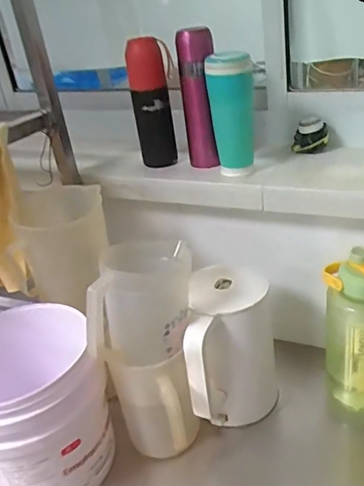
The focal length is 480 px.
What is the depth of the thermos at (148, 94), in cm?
88.7
